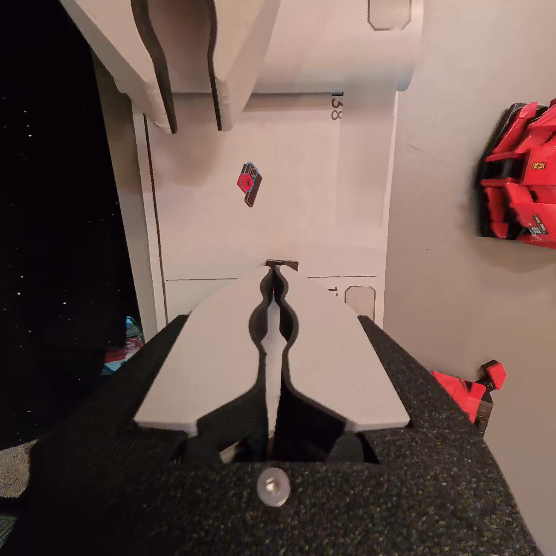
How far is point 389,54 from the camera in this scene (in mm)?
121

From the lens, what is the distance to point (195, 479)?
0.049 metres

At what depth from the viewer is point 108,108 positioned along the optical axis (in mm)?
142

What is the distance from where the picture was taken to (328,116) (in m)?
0.143

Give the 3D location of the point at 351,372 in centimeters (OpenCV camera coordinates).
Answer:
(1.9, 2.5, 7.5)

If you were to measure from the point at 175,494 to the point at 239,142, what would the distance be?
14.2cm

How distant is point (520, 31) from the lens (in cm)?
14.1

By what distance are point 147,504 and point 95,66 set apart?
17.7 centimetres

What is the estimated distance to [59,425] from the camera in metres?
0.200

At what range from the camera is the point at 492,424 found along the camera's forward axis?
0.567ft

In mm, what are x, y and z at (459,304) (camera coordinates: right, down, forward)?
(102, 15, 161)

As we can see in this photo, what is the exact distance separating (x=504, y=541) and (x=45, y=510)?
7.8 cm

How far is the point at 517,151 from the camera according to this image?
0.132 metres

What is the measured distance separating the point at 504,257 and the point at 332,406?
0.149 metres

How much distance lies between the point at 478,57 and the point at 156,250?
0.185 metres

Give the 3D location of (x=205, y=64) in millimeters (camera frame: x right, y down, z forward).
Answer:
(-33, -97, 135)

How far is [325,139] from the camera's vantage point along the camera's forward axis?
145 millimetres
